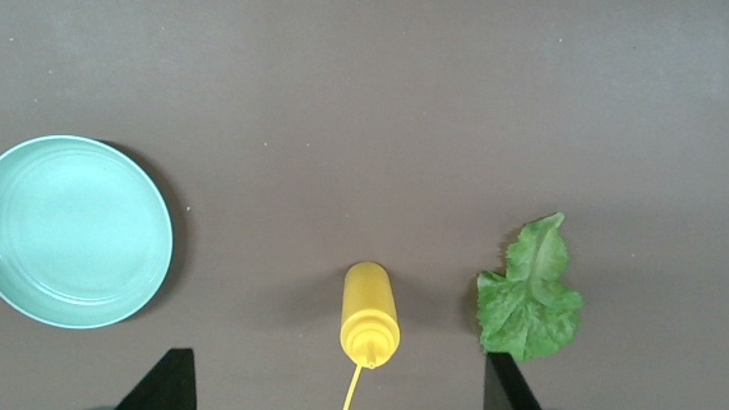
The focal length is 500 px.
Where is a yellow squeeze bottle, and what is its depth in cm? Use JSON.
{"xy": [369, 328], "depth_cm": 38.5}
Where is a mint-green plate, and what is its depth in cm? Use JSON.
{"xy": [72, 229], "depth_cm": 50.7}
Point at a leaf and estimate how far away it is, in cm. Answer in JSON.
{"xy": [529, 309], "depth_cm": 53.1}
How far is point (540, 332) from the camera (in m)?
0.54
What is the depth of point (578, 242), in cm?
53.5
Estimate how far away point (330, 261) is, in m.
0.53
